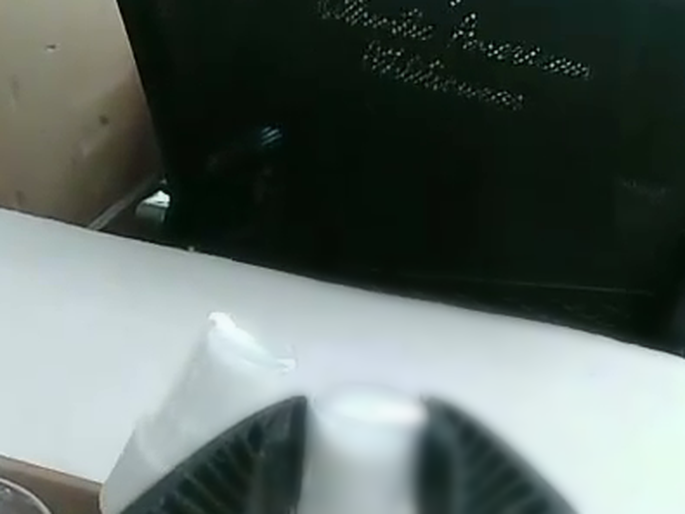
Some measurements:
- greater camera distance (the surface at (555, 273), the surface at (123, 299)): the surface at (555, 273)
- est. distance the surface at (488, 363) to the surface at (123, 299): 19.3 cm
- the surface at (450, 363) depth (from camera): 38.6 cm
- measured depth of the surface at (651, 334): 57.3 cm
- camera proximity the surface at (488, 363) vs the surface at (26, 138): the surface at (488, 363)
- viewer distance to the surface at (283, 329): 40.6 cm
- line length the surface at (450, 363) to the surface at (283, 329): 8.7 cm
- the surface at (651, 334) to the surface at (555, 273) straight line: 8.5 cm
